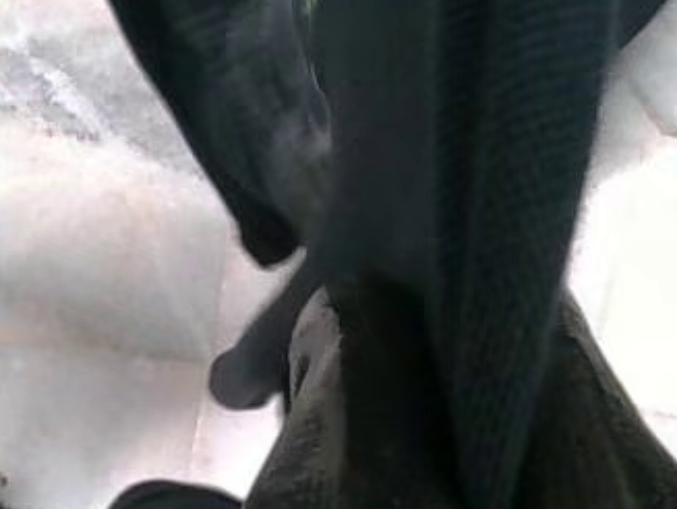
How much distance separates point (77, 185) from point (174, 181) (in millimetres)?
90

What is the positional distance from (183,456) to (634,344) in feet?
1.543

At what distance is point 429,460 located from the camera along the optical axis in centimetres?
6.0

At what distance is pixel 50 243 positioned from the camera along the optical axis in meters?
0.742

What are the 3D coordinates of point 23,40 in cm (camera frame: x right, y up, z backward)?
(-30.2, 20.4, -79.5)

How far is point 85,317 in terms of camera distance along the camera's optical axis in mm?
729

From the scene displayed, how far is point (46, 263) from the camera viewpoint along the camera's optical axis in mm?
736

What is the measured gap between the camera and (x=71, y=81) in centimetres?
79.3

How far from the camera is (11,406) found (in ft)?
2.270

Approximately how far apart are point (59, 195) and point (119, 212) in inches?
2.22

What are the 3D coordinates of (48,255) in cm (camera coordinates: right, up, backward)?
(-26.3, -0.1, -73.8)

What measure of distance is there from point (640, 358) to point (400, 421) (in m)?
0.856

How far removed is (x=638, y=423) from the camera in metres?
0.066

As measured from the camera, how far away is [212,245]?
30.58 inches
